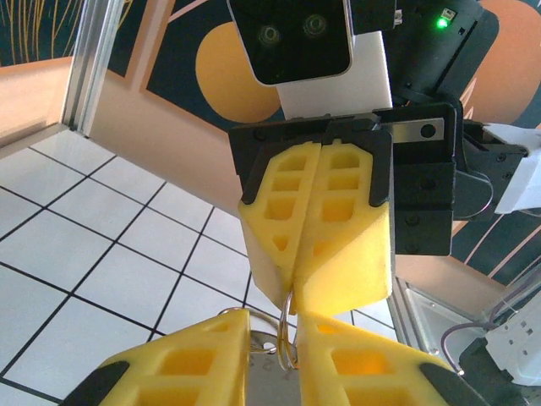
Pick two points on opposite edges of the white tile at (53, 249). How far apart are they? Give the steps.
Actual size ≈ 9.5 cm
Endpoints: (16, 231), (90, 267)
Apparent size = √((90 - 16)² + (267 - 231)²) = 82 px
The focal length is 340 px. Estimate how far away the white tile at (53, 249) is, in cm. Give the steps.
Distance from the camera = focal length · actual size / apparent size = 340 · 9.5 / 82 = 39.4 cm
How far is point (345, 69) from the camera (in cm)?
13.5
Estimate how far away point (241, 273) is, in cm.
53.4
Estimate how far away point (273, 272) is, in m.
0.10
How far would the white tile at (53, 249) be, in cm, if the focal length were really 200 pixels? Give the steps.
Distance from the camera = focal length · actual size / apparent size = 200 · 9.5 / 82 = 23.2 cm
